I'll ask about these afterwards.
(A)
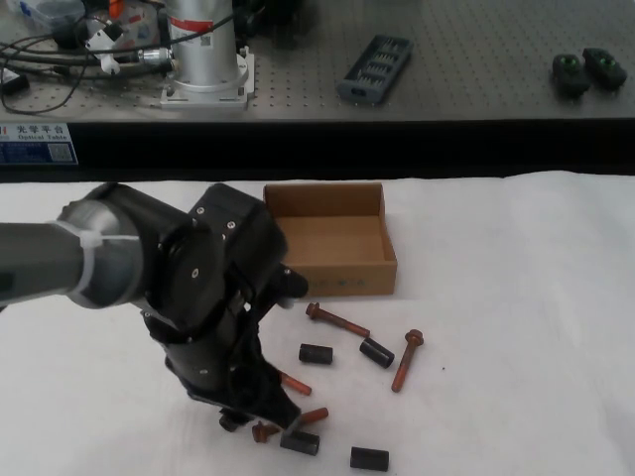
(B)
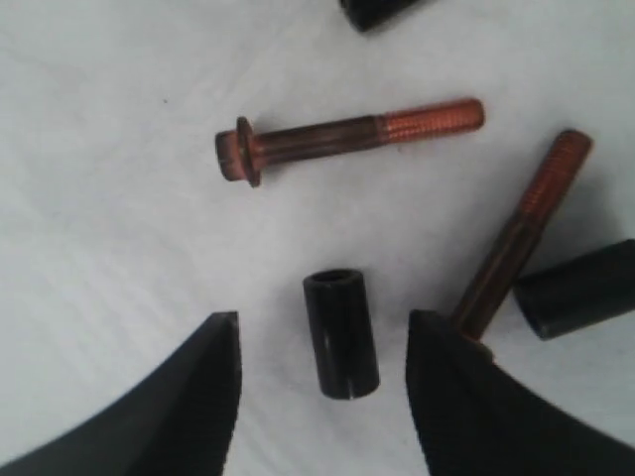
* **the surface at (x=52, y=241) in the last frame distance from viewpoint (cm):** 15
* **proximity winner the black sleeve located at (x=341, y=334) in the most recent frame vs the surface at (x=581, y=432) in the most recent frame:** surface at (x=581, y=432) in the most recent frame
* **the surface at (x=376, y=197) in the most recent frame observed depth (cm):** 15
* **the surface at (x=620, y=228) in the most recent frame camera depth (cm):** 14
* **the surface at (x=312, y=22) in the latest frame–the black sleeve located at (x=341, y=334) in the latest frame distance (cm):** 9
